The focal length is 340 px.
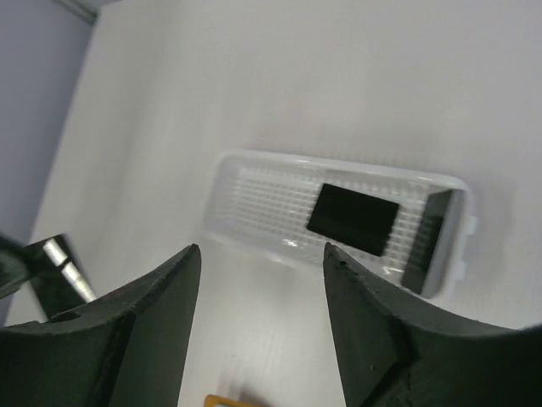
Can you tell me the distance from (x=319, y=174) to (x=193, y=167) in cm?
20.1

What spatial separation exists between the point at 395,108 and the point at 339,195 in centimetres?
10.6

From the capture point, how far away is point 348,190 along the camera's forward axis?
1.129ft

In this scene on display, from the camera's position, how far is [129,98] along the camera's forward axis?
60.0 cm

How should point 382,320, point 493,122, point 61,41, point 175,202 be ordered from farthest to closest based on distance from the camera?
point 61,41 > point 175,202 > point 493,122 > point 382,320

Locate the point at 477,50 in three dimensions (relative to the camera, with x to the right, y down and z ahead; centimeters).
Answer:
(19.5, -14.5, 31.5)

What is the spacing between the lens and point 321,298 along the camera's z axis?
340 millimetres

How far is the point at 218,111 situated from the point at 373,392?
0.442 meters

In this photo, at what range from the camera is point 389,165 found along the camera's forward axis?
1.101ft

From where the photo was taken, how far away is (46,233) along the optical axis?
0.650 meters

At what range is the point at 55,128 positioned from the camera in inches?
29.54

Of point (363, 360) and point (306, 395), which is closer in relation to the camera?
point (363, 360)

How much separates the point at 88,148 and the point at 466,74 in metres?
0.623

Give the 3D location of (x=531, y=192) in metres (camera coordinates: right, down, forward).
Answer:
(0.212, -0.009, 0.270)

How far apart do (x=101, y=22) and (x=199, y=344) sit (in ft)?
2.306

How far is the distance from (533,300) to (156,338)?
0.288m

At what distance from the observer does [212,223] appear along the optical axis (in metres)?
0.405

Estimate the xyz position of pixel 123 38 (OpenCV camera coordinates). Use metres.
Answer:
(-0.290, -0.323, 0.657)

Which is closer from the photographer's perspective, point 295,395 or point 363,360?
point 363,360

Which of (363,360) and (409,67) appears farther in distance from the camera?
(409,67)

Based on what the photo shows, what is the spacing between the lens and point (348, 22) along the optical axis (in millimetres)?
396

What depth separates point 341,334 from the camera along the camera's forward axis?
0.116m

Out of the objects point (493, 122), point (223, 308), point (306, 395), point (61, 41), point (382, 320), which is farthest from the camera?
point (61, 41)
